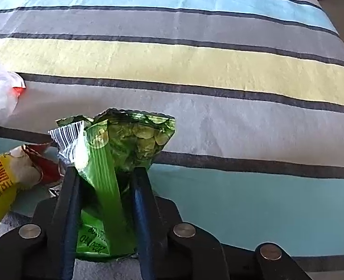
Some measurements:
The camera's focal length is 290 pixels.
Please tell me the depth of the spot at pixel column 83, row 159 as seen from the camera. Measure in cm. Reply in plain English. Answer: The camera is separated from the spot at pixel column 83, row 159 by 11 cm.
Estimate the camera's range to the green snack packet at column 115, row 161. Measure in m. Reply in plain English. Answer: The green snack packet at column 115, row 161 is at a depth of 0.11 m.
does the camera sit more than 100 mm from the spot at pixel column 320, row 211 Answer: Yep
